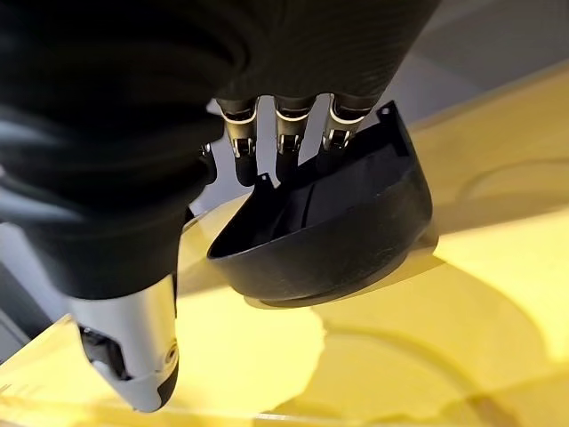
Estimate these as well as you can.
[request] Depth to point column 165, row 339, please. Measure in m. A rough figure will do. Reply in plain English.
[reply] In camera coordinates, point column 165, row 339 has a depth of 0.08 m.
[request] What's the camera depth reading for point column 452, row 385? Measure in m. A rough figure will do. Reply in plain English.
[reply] In camera coordinates, point column 452, row 385 has a depth of 0.09 m.
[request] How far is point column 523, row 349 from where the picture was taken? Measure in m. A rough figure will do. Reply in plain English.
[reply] The camera is separated from point column 523, row 349 by 0.09 m.
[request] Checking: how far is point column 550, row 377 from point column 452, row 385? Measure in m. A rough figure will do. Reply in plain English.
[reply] In the real scene, point column 550, row 377 and point column 452, row 385 are separated by 0.03 m, point to point.
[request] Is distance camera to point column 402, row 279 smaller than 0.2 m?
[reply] Yes.
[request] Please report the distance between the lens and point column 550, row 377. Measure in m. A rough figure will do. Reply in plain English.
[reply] Point column 550, row 377 sits 0.08 m from the camera.
